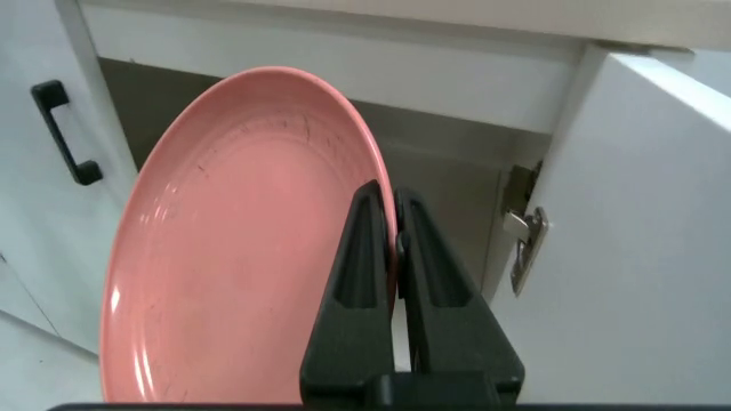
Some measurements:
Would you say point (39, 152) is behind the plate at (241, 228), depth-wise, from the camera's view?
Yes.
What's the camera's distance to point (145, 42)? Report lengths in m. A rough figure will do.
Maybe 0.26 m.
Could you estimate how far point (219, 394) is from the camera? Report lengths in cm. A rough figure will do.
Roughly 16 cm.
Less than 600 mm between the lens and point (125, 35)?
Yes.
